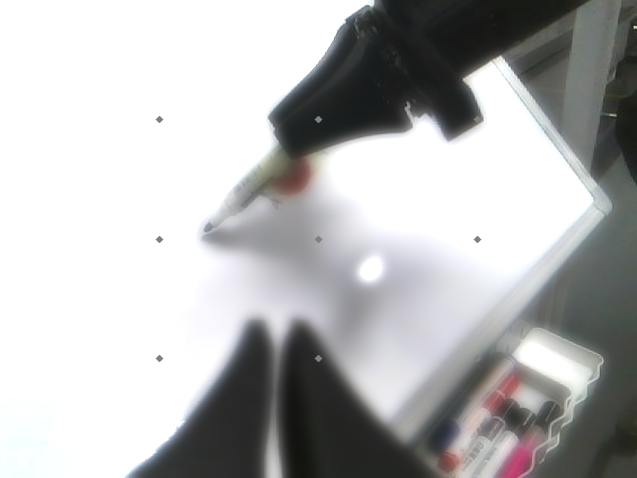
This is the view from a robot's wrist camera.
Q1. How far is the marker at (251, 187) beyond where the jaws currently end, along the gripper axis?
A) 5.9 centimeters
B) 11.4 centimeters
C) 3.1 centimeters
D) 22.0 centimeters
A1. D) 22.0 centimeters

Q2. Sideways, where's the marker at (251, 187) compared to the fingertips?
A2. left: 1.2 centimeters

